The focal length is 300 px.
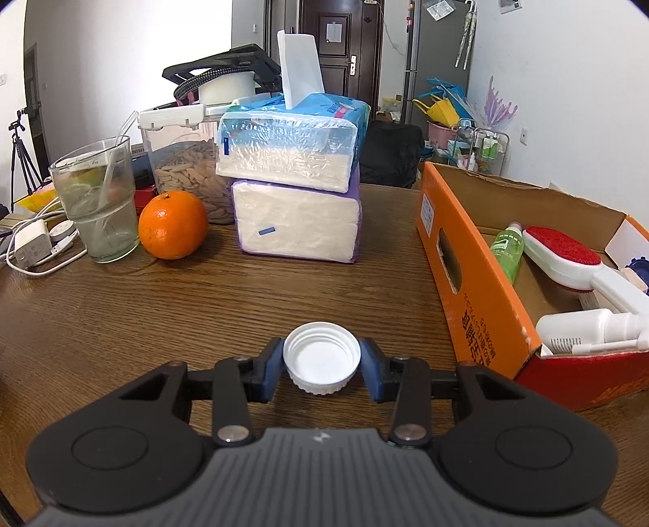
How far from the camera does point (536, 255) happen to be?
0.230m

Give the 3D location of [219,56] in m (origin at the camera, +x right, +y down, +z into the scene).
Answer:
(-0.097, -0.202, 0.220)

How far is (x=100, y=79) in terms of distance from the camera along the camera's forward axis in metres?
1.947

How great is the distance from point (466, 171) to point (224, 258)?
0.245m

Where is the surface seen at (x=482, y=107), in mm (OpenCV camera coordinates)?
(1233, -1265, 1862)

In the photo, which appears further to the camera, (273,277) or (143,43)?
(143,43)

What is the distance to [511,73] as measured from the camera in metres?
1.351

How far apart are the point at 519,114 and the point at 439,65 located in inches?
46.64

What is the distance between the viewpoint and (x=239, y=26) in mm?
1827

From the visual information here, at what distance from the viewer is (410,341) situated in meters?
0.189

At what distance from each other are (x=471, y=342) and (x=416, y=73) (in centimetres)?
281.2

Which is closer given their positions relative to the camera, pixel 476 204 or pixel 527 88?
pixel 476 204

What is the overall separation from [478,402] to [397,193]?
1.118ft

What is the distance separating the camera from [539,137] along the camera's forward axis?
115.9 cm

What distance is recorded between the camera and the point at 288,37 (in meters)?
0.164

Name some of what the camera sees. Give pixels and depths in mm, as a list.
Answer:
- white cap [322, 357]: 145 mm

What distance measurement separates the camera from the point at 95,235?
22.4cm

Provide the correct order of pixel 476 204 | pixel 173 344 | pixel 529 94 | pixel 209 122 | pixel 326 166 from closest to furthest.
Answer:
pixel 173 344
pixel 326 166
pixel 209 122
pixel 476 204
pixel 529 94
